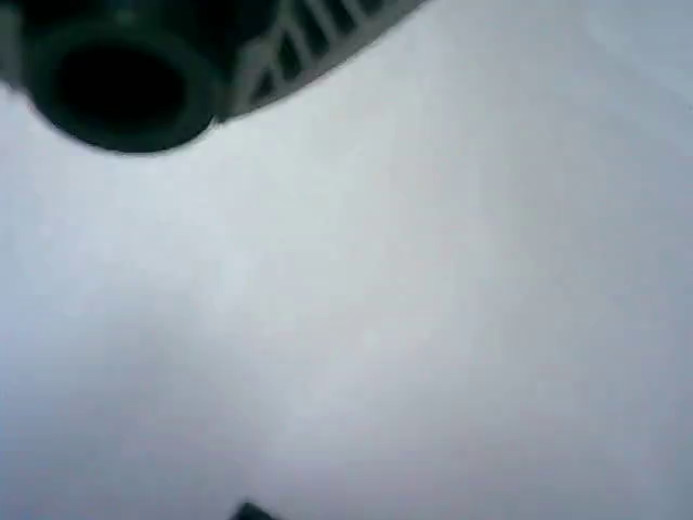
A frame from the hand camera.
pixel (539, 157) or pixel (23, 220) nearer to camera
pixel (539, 157)
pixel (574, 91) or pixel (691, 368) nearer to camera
pixel (574, 91)
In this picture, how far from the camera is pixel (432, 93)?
153 mm
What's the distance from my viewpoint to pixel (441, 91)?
153 mm
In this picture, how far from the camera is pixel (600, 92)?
150 mm
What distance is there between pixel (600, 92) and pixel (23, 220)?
206 mm
